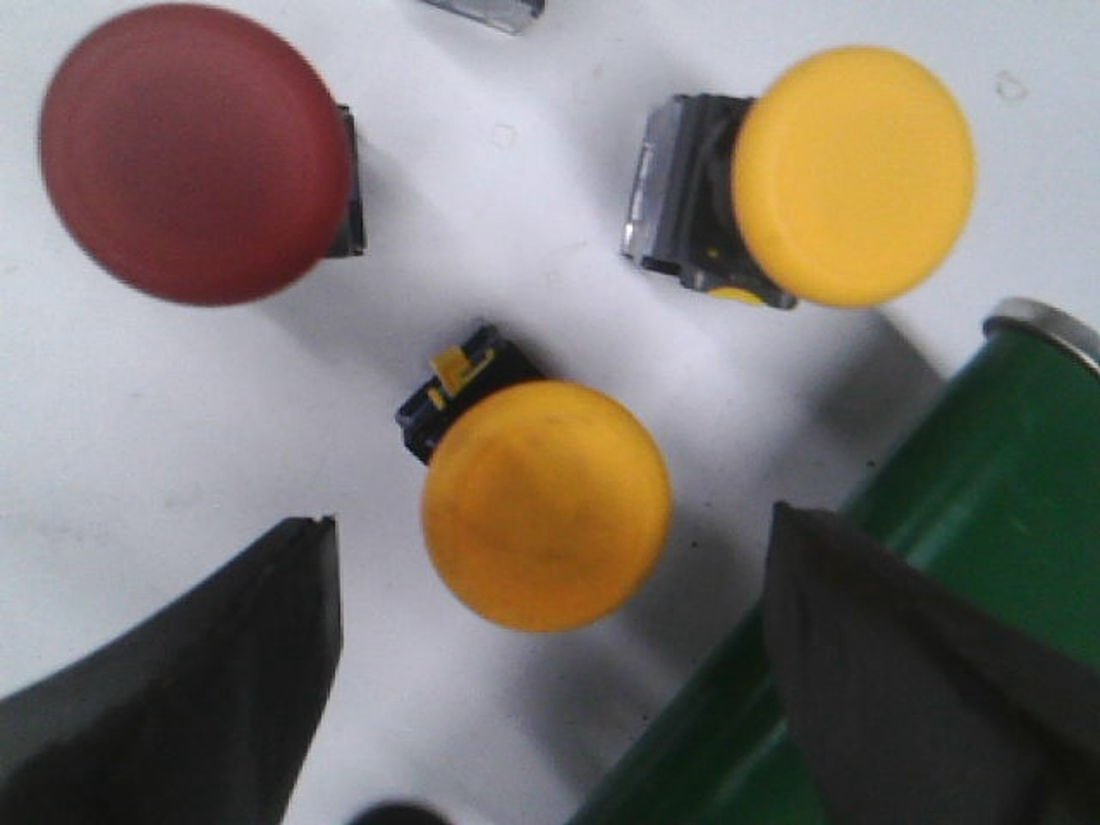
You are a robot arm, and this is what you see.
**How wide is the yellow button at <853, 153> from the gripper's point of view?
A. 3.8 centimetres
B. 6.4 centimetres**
A

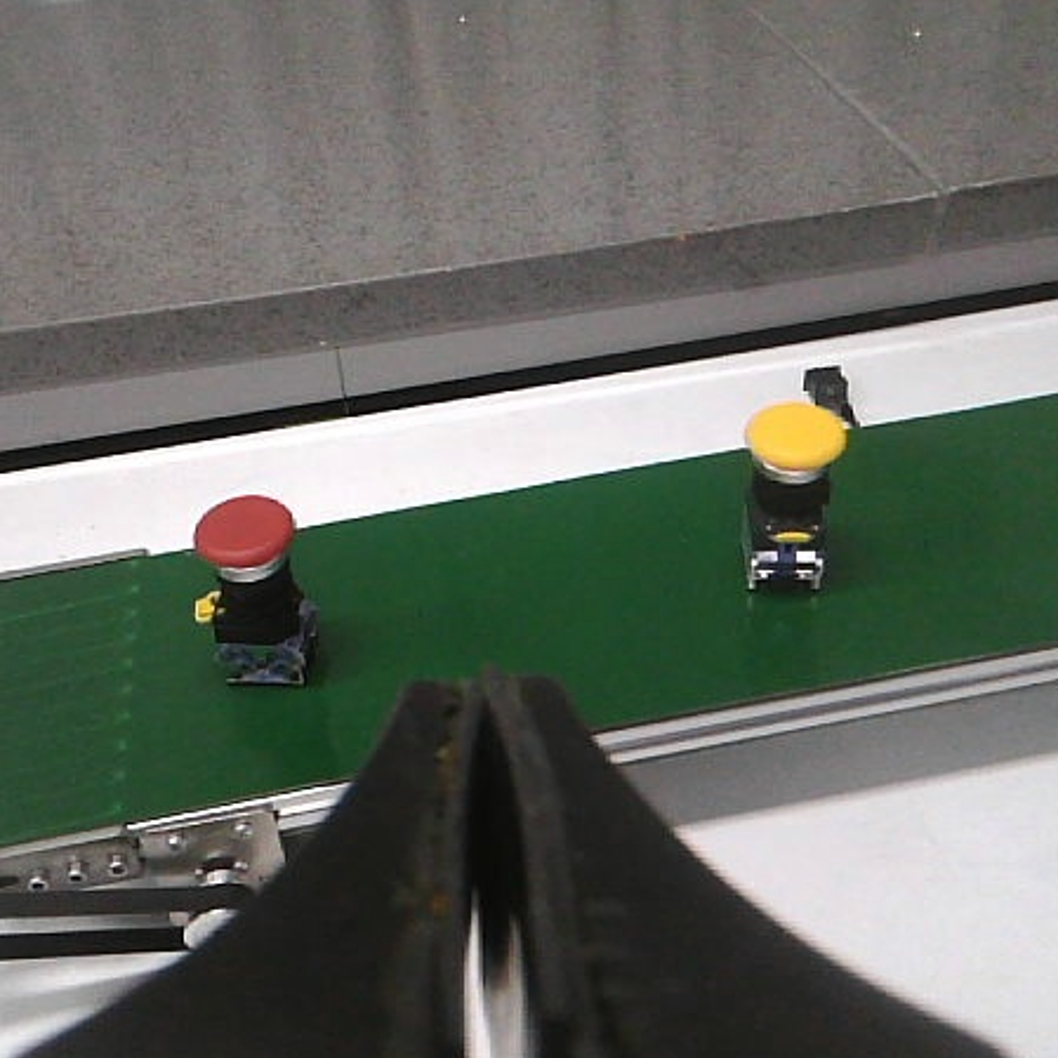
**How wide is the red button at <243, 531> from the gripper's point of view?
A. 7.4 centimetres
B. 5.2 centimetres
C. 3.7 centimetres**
C

